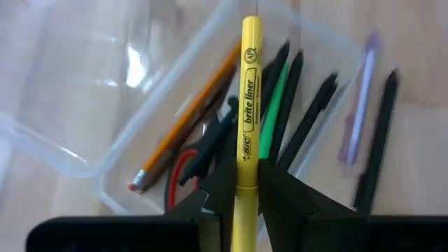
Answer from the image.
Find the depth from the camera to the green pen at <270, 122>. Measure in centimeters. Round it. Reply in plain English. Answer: Around 21cm.
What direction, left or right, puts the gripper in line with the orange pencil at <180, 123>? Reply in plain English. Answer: Left, no doubt.
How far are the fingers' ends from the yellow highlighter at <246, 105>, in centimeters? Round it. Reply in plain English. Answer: 3cm away.
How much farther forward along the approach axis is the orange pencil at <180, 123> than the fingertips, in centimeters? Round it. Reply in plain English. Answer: 12cm in the pointing direction.
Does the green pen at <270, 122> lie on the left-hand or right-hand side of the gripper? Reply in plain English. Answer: Going by the photo, right.
